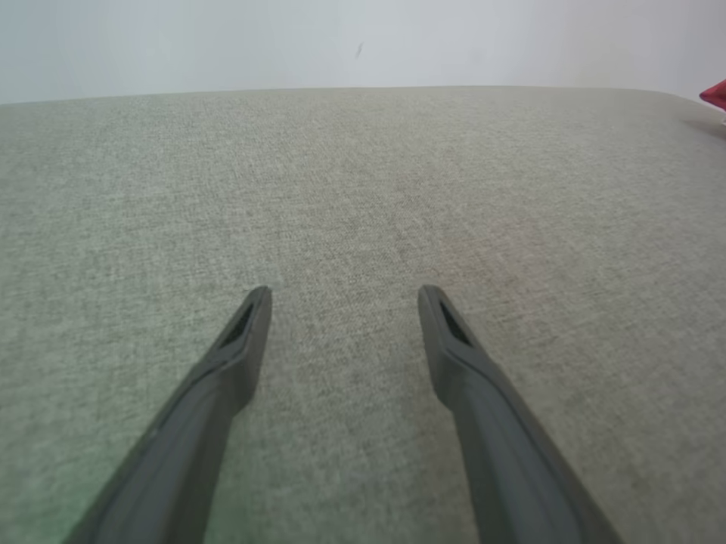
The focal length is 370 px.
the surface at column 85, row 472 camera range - 2.6 inches
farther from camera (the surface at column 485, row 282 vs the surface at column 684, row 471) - The surface at column 485, row 282
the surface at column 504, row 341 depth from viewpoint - 4.4 inches
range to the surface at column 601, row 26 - 22.6 inches
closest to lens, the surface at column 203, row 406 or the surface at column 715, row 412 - The surface at column 203, row 406
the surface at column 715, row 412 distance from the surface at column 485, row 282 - 3.0 inches
